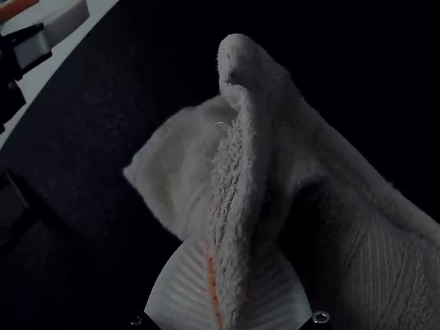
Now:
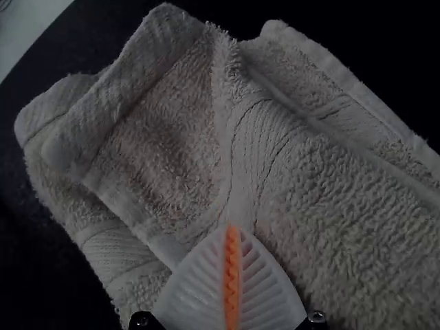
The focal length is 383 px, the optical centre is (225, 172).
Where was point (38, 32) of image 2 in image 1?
[53, 64]
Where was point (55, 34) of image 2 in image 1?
[73, 69]
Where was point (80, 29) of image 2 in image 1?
[99, 67]
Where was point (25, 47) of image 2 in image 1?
[42, 78]
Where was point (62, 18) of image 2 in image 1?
[76, 53]
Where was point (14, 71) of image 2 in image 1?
[37, 101]
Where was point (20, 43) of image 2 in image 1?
[35, 74]
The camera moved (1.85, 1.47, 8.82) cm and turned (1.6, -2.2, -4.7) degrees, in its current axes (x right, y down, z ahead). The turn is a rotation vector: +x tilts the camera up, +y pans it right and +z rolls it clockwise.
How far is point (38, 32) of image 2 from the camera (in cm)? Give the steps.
In image 1: (53, 64)
Lens distortion: too large to triangulate
Depth by eye ≈ 36.1 cm
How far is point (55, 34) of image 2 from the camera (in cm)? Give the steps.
In image 1: (73, 69)
Lens distortion: too large to triangulate
Depth by eye ≈ 32.6 cm
